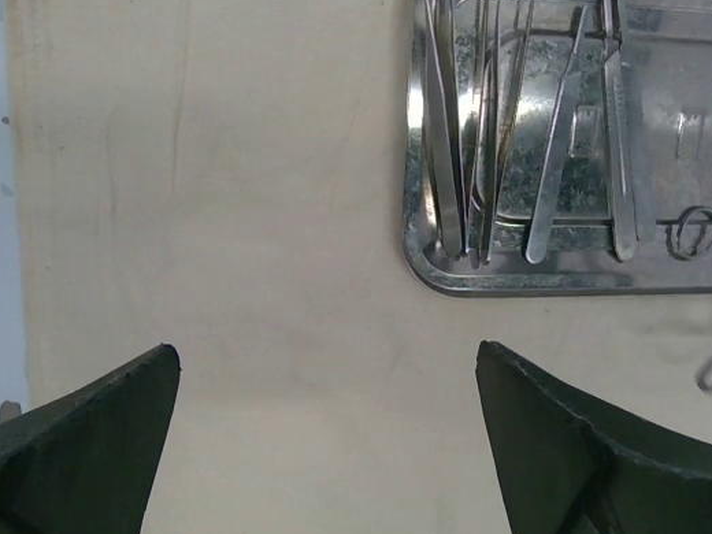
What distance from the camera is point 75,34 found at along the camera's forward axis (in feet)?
0.742

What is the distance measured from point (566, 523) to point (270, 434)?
0.217 meters

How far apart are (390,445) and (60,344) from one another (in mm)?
178

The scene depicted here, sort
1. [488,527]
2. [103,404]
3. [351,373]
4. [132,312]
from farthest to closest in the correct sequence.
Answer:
[488,527]
[351,373]
[132,312]
[103,404]

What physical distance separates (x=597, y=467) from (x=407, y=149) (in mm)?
196

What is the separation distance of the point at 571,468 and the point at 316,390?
0.675 ft

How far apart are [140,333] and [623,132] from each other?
0.262 m

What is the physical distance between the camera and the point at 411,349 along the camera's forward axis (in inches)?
11.15

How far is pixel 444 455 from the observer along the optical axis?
303mm

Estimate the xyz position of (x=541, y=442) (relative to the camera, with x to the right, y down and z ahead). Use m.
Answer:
(0.035, 0.033, 0.100)

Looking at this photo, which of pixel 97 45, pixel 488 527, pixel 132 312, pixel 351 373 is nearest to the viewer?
pixel 97 45

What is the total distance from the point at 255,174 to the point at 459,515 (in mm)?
228

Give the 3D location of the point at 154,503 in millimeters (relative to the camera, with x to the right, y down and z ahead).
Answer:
(-109, 127, 286)

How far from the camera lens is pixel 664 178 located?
10.88 inches

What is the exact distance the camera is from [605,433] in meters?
0.083

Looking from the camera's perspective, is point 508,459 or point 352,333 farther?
point 352,333

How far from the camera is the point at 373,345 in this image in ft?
0.918

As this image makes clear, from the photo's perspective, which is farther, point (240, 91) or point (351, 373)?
point (351, 373)

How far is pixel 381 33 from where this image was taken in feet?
0.794

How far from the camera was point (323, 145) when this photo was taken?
25.1cm

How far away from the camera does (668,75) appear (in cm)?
26.4

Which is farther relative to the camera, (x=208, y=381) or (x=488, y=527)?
(x=488, y=527)

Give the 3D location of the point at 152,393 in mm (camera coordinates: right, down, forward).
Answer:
(-49, 30, 128)
